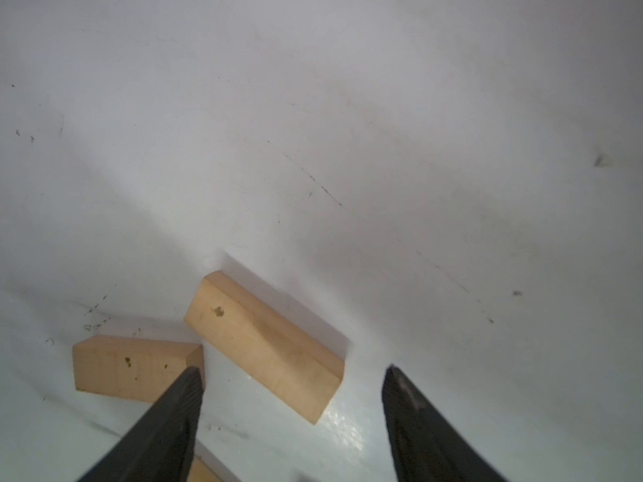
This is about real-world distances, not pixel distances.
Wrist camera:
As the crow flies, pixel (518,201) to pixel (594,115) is 36 millimetres.
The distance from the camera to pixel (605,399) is 116 millimetres.
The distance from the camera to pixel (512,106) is 110 millimetres.
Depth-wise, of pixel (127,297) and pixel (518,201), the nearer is pixel (518,201).
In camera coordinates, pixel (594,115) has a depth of 107 millimetres.
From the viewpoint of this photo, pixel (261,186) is 127 millimetres away.
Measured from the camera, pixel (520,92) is 109 millimetres away.
